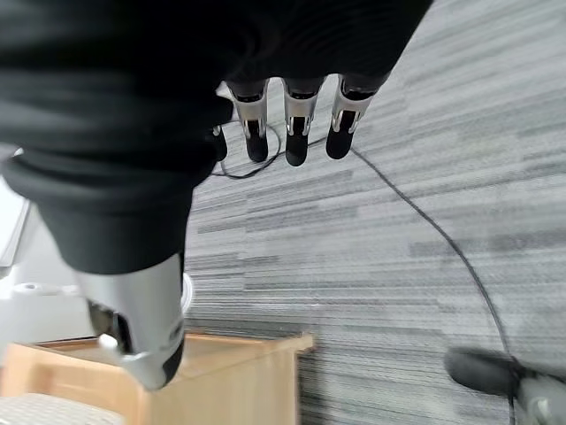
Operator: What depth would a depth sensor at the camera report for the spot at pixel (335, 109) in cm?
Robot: Close to 15.4 centimetres.
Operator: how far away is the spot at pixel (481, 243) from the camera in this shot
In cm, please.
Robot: 56.6 centimetres or so.
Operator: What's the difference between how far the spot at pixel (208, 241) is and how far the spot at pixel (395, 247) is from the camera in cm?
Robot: Estimated 31.1 centimetres.
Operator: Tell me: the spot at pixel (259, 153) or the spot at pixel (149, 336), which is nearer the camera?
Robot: The spot at pixel (149, 336) is in front.
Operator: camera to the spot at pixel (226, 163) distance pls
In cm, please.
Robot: I'd estimate 96.4 centimetres.
